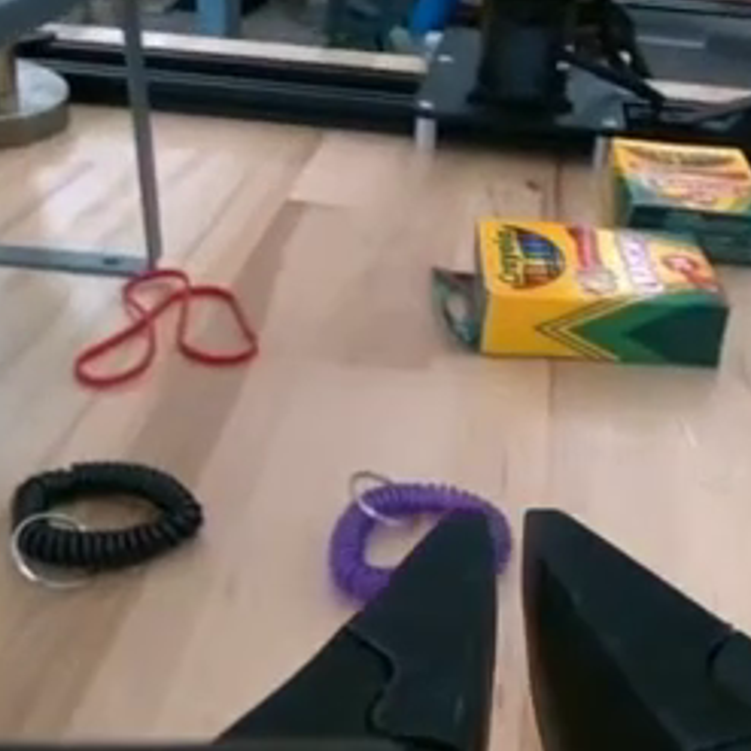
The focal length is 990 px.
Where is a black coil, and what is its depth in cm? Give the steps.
Location: (98, 548)
Endpoints: (13, 518), (202, 518)
Apparent span = 202 - 13 = 189 px
Real span ≈ 5.4 cm
Depth = focal length · real span / apparent span = 990 · 5.4 / 189 = 28.3 cm
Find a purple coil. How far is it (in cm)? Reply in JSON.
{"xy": [402, 500], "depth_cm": 30.4}
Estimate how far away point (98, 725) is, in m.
0.235
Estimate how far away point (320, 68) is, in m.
0.653
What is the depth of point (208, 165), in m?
0.547
